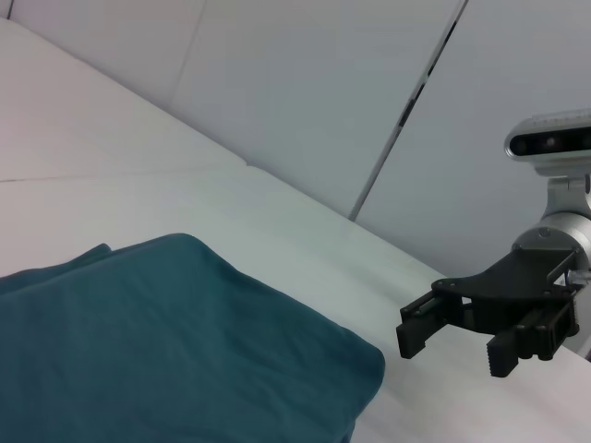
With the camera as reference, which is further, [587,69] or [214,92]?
[214,92]

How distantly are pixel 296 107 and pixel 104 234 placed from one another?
0.47 meters

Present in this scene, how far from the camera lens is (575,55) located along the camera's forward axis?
28.16 inches

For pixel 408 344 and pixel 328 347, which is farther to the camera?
pixel 328 347

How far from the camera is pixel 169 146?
2.637 ft

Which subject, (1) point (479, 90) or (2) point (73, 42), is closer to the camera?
(1) point (479, 90)

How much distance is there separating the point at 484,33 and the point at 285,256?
408 mm

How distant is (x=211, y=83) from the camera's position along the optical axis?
3.036 ft

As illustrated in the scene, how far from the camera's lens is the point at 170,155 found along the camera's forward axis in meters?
0.77

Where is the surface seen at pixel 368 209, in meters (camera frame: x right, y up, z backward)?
(0.122, 0.025, -0.862)

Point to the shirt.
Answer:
(167, 342)

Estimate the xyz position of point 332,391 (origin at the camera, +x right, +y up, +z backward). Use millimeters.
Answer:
(32, -122, -411)

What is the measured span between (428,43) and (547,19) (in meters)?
0.15

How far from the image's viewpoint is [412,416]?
43.6 centimetres

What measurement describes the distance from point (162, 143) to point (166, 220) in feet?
0.86

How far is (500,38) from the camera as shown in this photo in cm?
74.2

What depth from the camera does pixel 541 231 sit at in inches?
17.04

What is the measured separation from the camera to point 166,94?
96.6 centimetres
